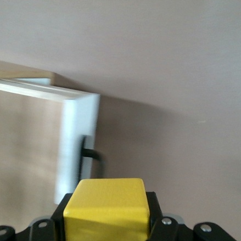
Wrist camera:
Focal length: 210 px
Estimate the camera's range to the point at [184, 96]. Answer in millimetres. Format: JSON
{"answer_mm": 386}
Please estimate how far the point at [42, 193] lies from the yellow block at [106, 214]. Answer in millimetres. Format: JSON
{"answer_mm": 195}
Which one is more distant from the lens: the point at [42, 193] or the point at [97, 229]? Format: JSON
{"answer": "point at [42, 193]"}
